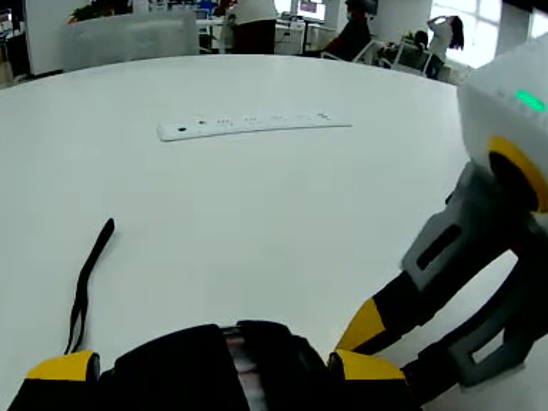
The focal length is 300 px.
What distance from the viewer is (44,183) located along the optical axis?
0.247m

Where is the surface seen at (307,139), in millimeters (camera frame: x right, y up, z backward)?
(46, 89, -398)

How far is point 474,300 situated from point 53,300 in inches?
12.87

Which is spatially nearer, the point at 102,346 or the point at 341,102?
the point at 102,346

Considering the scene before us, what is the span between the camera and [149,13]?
0.770 m

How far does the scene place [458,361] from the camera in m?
0.099

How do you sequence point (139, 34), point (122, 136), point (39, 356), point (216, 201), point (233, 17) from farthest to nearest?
point (233, 17)
point (139, 34)
point (122, 136)
point (216, 201)
point (39, 356)

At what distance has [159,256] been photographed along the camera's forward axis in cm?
20.1

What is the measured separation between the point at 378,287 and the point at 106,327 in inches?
7.42

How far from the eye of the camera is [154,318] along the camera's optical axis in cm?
16.1

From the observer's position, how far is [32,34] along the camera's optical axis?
3.242 metres

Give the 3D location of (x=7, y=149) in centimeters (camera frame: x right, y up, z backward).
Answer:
(-37.4, 8.9, -29.9)

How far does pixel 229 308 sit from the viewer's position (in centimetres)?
17.7

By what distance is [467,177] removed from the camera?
0.426ft

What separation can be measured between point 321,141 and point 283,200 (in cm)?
15.5

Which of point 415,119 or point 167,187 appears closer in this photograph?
point 167,187

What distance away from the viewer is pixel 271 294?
19.1 centimetres

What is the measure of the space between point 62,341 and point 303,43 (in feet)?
12.634

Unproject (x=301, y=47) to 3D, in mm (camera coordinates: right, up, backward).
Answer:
(407, 1952, -3372)

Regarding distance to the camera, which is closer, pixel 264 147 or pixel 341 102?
pixel 264 147

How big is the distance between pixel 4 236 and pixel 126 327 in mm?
156

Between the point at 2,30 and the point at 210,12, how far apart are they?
3.852m

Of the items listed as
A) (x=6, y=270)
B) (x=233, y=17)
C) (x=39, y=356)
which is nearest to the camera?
(x=39, y=356)
